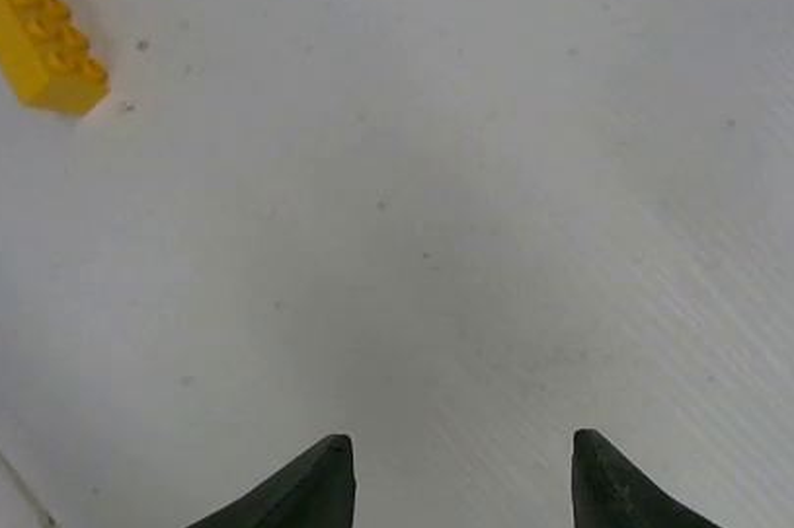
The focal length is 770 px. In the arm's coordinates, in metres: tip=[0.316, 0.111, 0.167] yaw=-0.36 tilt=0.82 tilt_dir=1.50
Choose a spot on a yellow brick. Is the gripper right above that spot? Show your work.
Yellow brick: at (14, 8)
Spot straight below the gripper: (592, 364)
Gap right in the picture ≈ -0.225 m
Gap up in the picture ≈ 0.143 m
Picture right, in the arm's axes = (cos(yaw), sin(yaw)) = (cos(-0.36), sin(-0.36)) = (0.936, -0.352)
Picture up, in the arm's axes = (-sin(yaw), cos(yaw)) = (0.352, 0.936)
Move = gap right × picture right + gap up × picture up = -0.225 × (0.936, -0.352) + 0.143 × (0.352, 0.936) = (-0.160, 0.213) m
New position = tip + move = (0.316, 0.111) + (-0.160, 0.213) = (0.156, 0.324) m
Length of the move = √((-0.160)² + 0.213²) = 0.266 m
Lined up (within 0.02 m)? 0.266 ≥ 0.02, so no
